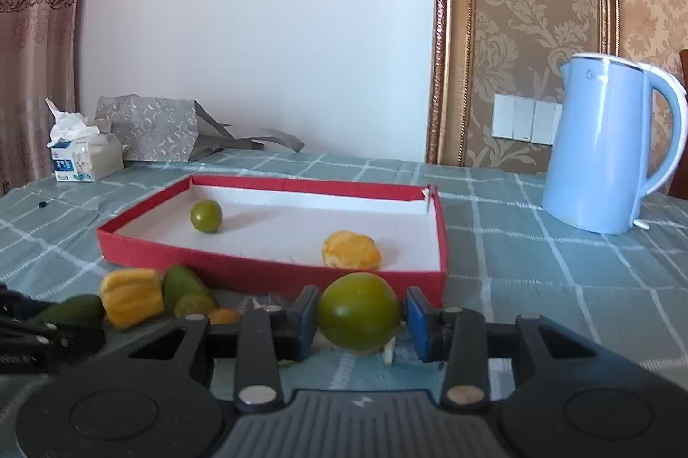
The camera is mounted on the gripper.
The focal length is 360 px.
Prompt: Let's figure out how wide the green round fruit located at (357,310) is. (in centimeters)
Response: 3.1

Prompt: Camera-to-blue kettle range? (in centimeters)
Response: 38.6

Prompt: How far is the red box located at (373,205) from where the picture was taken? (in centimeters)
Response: 41.7

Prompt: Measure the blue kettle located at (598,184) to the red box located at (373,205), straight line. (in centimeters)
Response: 29.6

